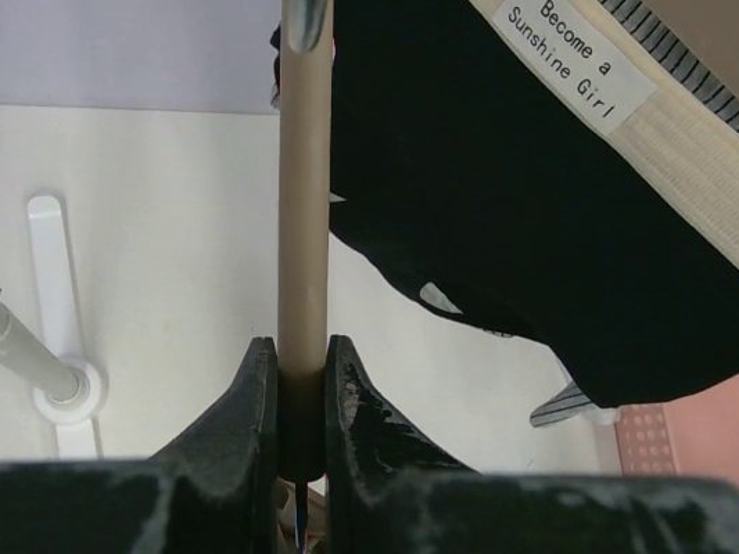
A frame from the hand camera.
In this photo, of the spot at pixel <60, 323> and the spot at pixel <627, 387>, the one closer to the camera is the spot at pixel <627, 387>.
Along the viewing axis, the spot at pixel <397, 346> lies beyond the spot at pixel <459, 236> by 31cm.
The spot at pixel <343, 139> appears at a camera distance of 34cm.
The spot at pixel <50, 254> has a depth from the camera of 51cm.
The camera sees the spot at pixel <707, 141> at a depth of 19cm.
